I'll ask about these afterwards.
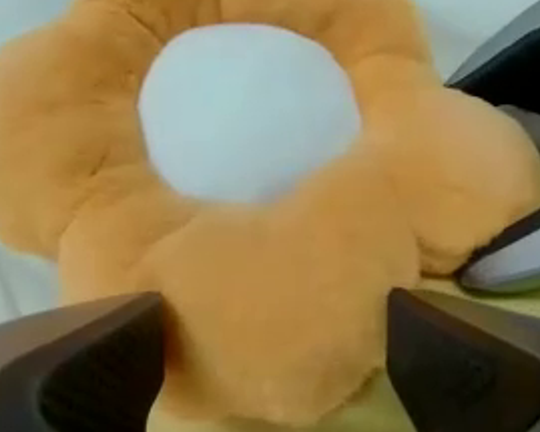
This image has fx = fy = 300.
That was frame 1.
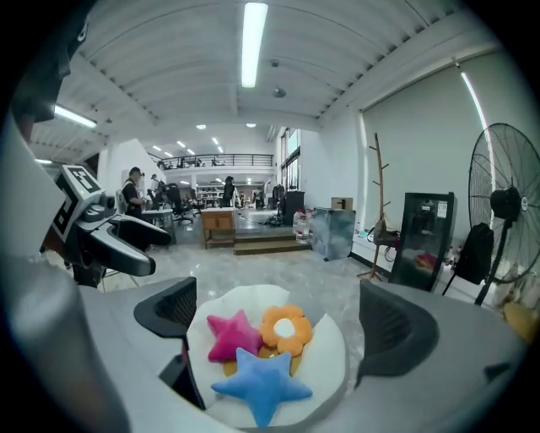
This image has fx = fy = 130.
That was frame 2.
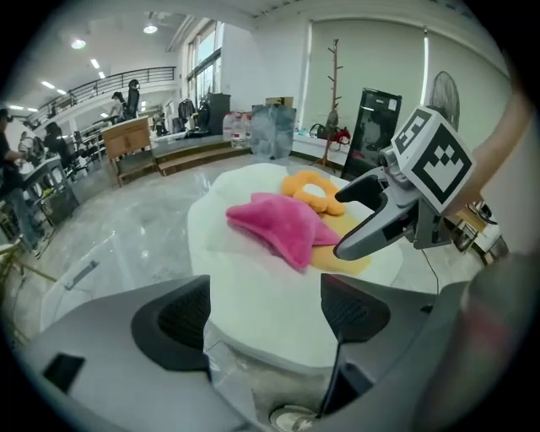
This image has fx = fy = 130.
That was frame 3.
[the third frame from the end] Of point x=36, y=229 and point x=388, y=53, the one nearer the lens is point x=36, y=229.
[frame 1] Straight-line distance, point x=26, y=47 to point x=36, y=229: 9.6 centimetres.
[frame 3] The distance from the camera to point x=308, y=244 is 30.9 centimetres.
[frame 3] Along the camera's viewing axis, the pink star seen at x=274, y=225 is 34.0 centimetres out.
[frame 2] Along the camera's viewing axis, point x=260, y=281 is 143.8 centimetres out.
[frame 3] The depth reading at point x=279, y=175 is 70.5 centimetres.
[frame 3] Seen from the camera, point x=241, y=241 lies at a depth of 33.3 centimetres.
